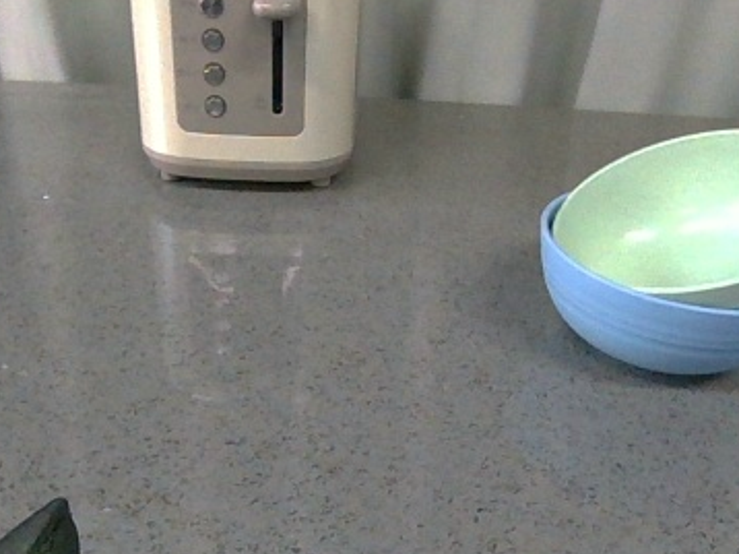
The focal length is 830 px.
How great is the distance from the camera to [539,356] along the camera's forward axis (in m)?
0.416

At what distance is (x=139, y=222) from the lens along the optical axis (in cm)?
54.1

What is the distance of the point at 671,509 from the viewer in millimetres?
321

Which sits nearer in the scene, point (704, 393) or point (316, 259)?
point (704, 393)

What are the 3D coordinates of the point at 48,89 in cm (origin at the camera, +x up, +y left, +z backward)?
(18.1, 31.2, -80.7)

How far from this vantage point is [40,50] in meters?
0.798

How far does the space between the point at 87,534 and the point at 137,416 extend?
0.073 m

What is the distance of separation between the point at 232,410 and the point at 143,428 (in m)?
0.039

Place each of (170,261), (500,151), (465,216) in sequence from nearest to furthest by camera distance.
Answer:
(170,261) → (465,216) → (500,151)

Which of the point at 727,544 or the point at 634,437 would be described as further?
the point at 634,437

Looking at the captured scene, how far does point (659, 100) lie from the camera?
83.9 centimetres

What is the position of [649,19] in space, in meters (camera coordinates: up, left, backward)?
(0.235, -0.257, -0.792)

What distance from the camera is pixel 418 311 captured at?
45.2 cm

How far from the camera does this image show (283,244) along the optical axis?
0.522 metres

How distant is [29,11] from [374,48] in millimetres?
325

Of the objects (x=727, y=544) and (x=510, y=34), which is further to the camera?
(x=510, y=34)

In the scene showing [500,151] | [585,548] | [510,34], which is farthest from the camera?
[510,34]

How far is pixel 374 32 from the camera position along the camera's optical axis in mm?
807

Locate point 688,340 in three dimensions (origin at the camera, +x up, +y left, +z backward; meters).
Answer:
(-0.029, -0.144, -0.375)

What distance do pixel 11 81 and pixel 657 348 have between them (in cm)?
70.0

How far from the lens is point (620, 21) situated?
791 millimetres

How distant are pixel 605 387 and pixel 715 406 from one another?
0.164ft

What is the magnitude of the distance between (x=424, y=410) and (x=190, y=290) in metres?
0.164
